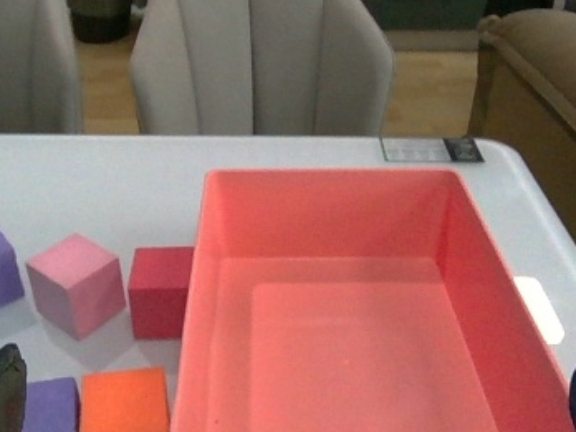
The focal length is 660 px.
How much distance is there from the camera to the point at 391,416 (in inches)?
20.15

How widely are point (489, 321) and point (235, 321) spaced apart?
0.711 feet

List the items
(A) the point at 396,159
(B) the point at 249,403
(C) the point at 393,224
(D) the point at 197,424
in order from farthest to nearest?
(A) the point at 396,159
(C) the point at 393,224
(B) the point at 249,403
(D) the point at 197,424

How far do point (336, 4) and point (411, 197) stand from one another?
0.618m

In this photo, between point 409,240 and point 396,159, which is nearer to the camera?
point 409,240

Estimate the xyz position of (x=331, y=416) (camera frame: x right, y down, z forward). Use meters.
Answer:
(0.033, 0.155, 0.509)

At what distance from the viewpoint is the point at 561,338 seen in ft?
1.974

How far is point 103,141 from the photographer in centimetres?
91.9

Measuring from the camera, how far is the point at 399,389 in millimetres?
535

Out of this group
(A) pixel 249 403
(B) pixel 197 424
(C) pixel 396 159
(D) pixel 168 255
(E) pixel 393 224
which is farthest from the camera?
(C) pixel 396 159

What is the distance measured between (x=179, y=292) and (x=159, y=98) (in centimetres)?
61.9

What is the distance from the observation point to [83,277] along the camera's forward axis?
1.823 ft

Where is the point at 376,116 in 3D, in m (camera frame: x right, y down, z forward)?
(0.156, -0.177, 1.191)

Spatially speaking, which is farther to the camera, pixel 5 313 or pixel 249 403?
pixel 5 313

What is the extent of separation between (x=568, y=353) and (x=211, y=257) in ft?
1.062

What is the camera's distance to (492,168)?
0.868 m

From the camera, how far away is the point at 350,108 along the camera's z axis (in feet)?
3.943

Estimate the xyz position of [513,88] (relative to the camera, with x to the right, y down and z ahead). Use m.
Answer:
(0.554, -0.313, 1.662)

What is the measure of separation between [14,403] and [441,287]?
1.932ft

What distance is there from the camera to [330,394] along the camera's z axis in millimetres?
527

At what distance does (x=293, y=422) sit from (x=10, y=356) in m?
0.437

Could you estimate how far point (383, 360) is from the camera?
564 millimetres

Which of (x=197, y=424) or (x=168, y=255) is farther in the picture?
(x=168, y=255)
